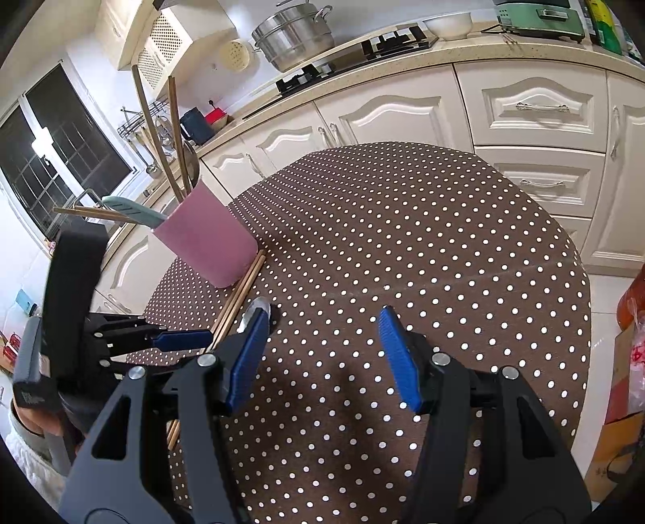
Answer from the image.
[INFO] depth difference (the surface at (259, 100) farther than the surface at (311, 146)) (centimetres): 55
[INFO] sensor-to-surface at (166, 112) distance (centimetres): 135
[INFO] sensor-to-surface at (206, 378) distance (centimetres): 7
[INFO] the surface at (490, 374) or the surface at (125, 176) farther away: surface at (125, 176)
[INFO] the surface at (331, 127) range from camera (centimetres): 68
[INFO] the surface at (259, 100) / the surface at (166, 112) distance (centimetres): 76
